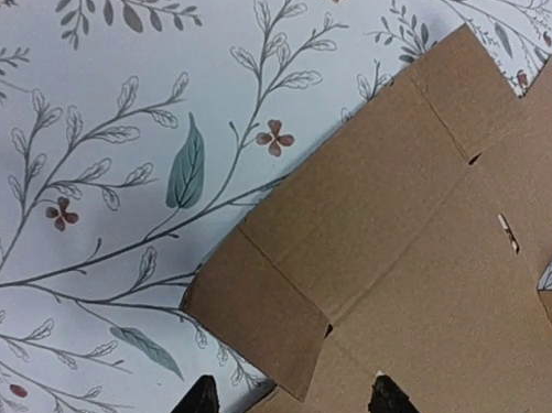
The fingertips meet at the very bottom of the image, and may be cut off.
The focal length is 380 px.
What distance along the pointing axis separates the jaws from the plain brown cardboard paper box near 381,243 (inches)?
3.0 in.
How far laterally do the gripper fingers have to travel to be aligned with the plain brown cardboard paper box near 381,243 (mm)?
38 mm to the right.
